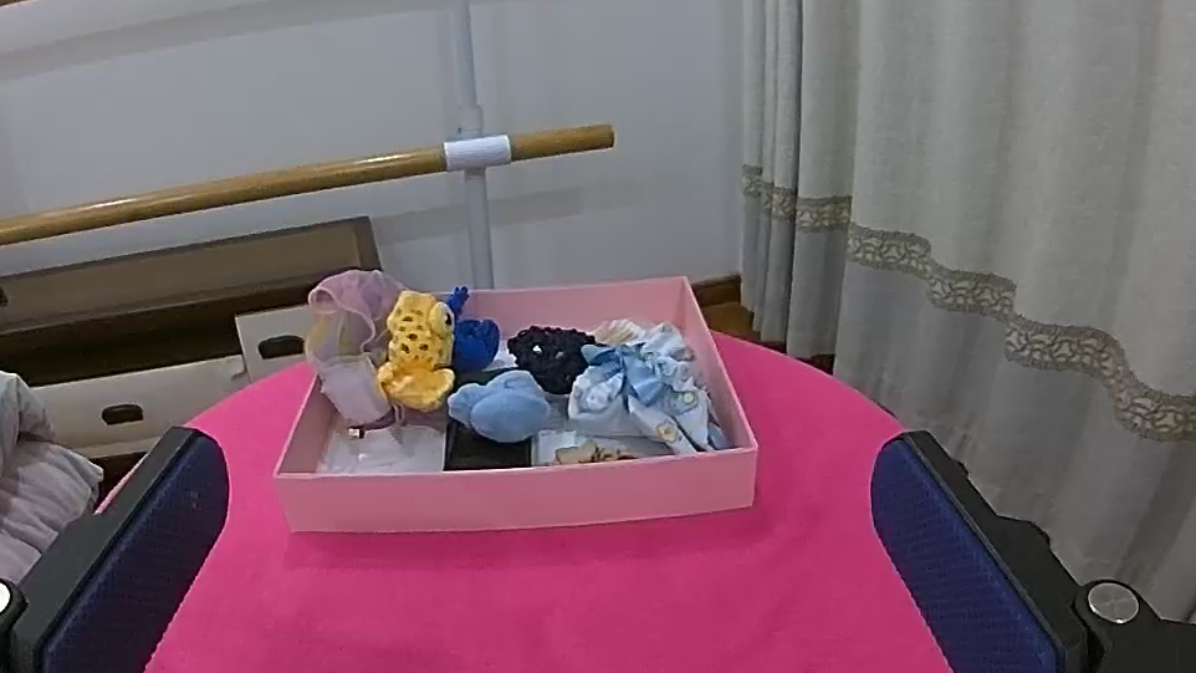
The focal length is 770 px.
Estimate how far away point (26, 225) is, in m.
1.296
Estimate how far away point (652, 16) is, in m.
1.876
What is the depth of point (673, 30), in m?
1.905
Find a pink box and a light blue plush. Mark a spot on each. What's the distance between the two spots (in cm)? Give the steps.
Pink box: at (517, 500), depth ≈ 42.5 cm
Light blue plush: at (499, 409), depth ≈ 45.3 cm
Difference in the image plane ≈ 5.0 cm
Depth difference = 45.3 − 42.5 = 2.8 cm
Total distance = √(difference in the image plane² + depth difference²) = √(5.0² + 2.8²) = 5.7 cm
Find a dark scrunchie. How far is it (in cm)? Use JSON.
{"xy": [548, 353], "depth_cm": 53.8}
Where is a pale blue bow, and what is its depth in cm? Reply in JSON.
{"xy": [642, 382], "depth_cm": 46.1}
